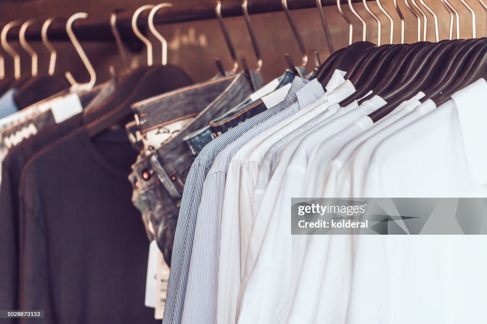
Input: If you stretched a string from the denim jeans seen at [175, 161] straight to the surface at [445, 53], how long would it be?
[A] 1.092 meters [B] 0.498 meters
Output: [B]
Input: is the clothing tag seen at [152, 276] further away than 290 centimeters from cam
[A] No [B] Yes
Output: [A]
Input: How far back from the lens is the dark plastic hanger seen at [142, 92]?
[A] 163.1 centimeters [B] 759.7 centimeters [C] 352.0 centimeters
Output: [A]
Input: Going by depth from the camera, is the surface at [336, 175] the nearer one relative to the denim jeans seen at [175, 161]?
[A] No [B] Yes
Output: [B]
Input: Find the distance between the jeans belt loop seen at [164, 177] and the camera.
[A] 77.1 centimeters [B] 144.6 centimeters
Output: [B]
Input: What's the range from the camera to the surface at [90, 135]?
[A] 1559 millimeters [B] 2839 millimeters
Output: [A]
